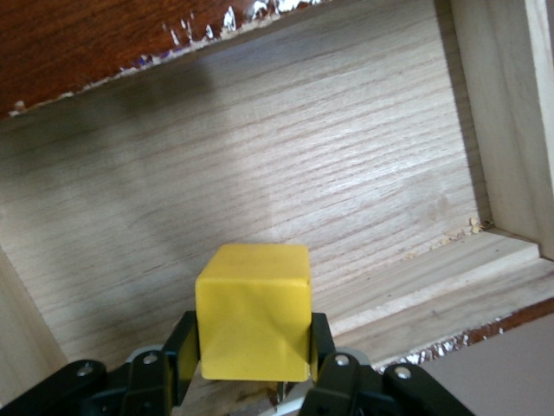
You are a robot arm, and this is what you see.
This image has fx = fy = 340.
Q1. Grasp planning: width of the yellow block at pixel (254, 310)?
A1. Approximately 48 mm.

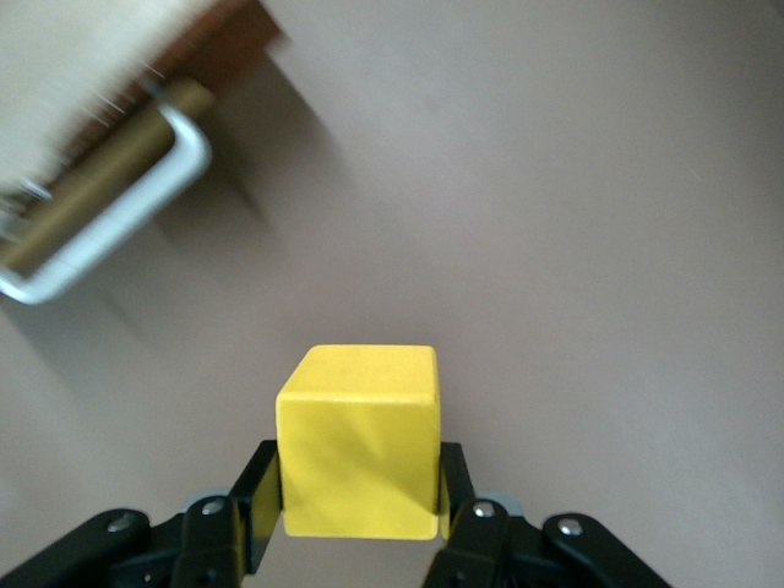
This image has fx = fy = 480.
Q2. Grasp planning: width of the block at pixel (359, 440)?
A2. Approximately 48 mm.

